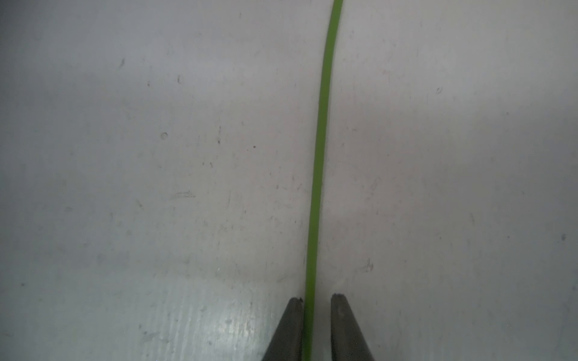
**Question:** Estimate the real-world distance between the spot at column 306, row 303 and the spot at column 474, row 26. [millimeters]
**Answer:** about 162 mm

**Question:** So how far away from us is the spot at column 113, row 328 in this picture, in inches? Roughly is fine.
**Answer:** about 4 in

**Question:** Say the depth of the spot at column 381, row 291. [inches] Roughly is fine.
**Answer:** about 4 in

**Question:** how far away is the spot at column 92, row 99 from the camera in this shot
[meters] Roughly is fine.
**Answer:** about 0.11 m

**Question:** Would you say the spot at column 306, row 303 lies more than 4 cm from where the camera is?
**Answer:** yep

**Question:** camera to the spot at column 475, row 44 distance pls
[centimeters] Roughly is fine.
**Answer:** about 11 cm

